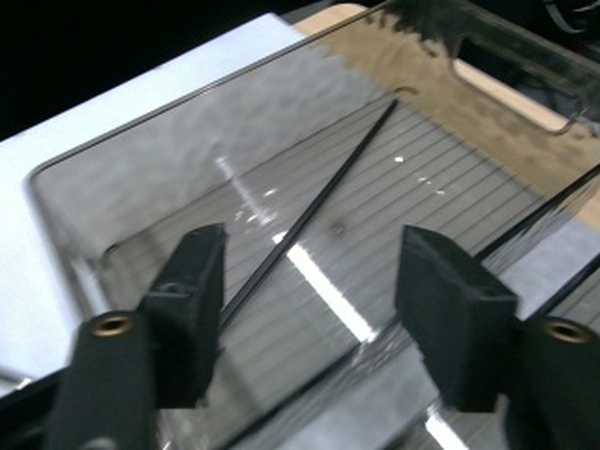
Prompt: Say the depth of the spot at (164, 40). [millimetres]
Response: 385

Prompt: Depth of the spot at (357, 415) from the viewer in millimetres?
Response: 191

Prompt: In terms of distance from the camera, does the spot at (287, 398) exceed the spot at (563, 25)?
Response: No

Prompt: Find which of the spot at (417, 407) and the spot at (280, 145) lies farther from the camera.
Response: spot at (280, 145)

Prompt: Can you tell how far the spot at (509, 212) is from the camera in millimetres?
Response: 250

